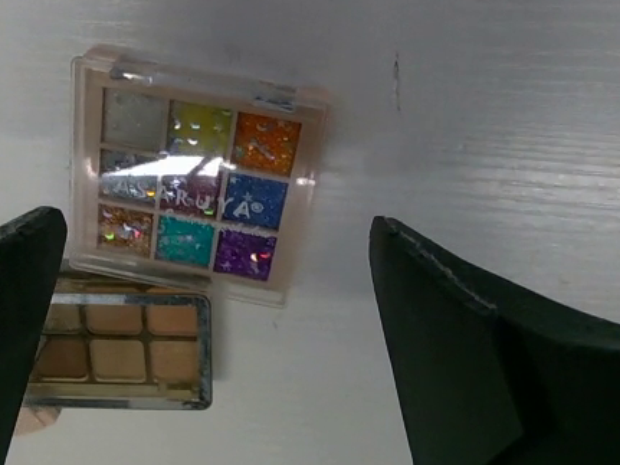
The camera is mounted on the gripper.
Determine the left-right offset of the palette at pixel (x=196, y=163) from the fingertips. Measure in centimetres.
0.6 to the left

Distance from the jaw tips to the palette at pixel (x=196, y=163) along the approach axis? Measure in centimetres. Digits only.
2.4

